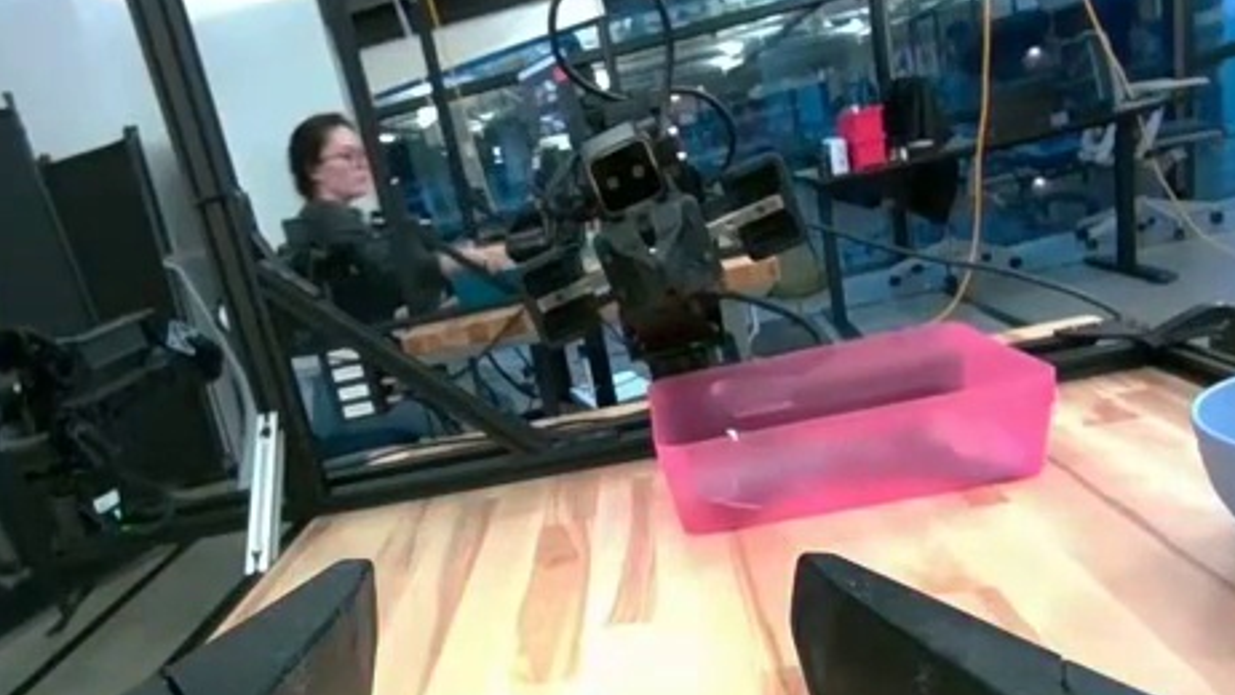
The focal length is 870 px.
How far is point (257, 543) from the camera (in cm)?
73.1
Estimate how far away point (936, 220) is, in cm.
409.5
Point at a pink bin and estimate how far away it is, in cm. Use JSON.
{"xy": [891, 418], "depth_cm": 54.8}
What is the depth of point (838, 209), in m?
4.29
